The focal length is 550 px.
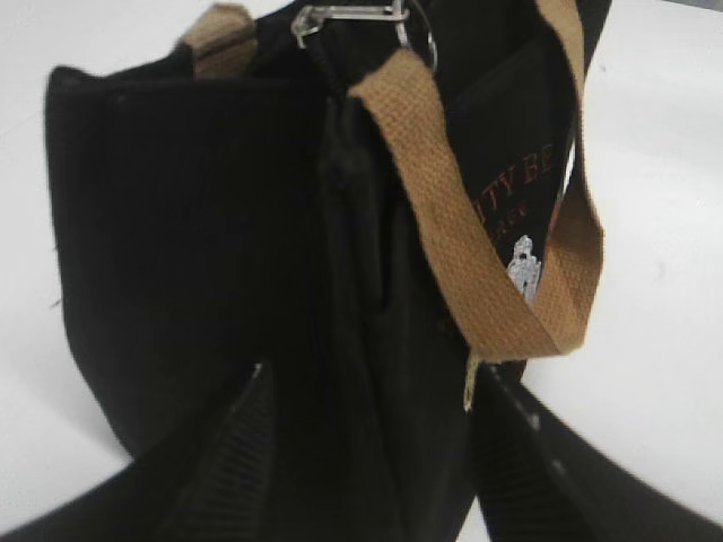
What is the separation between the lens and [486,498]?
107 millimetres

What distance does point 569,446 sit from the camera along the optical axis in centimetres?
8.6

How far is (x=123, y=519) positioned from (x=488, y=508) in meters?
0.068

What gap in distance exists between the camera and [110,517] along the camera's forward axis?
0.064 m

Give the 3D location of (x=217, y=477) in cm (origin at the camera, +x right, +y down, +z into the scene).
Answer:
(-2.1, 3.2, 8.0)

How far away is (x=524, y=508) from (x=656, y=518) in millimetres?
23

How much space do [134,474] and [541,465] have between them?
0.057 meters

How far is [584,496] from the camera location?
72mm

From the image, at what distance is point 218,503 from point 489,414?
0.051 m

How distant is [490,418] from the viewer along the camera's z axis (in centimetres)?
10.4

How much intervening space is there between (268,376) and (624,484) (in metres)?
0.064

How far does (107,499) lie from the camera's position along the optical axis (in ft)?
0.223

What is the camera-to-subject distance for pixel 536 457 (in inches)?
3.29

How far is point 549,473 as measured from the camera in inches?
3.08

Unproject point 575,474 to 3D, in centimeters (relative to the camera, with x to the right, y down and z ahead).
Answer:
(2.9, 3.1, 7.8)

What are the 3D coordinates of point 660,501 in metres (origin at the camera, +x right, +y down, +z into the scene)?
(0.038, 0.032, 0.073)

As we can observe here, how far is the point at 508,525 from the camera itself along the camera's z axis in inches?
3.74

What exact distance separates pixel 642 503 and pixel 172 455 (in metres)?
0.063
